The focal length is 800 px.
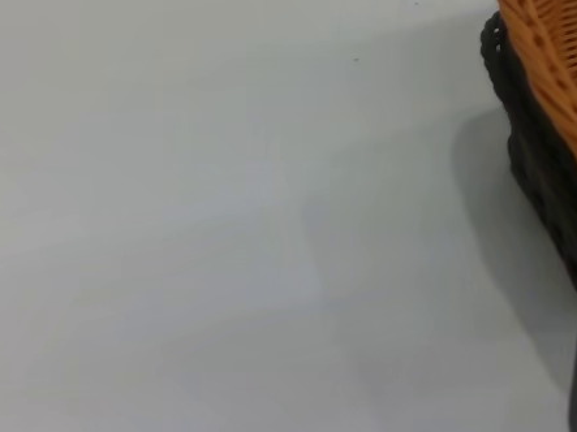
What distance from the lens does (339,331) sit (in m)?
0.37

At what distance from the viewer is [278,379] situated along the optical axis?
36.1cm

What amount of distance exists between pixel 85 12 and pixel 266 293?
0.24 m

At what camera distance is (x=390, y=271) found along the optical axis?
0.38 metres

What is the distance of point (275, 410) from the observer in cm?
35.4

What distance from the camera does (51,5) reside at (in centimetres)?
51.3

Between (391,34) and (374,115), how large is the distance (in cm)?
6.0

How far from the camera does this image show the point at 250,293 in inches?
15.05

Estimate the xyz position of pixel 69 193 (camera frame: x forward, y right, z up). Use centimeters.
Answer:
(43.3, -11.6, 1.2)

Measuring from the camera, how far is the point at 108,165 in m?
0.44

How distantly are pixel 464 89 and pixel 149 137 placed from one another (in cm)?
17.5

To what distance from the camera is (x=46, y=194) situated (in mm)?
435

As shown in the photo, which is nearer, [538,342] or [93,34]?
[538,342]

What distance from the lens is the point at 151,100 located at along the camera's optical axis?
46.0 centimetres

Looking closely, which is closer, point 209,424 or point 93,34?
point 209,424

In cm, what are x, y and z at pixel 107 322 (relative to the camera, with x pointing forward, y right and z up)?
(38.9, -8.6, -5.0)

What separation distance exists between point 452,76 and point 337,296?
14.7cm

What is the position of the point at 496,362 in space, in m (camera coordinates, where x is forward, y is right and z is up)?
(0.351, 0.092, -0.065)

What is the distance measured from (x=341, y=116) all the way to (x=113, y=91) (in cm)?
13.6
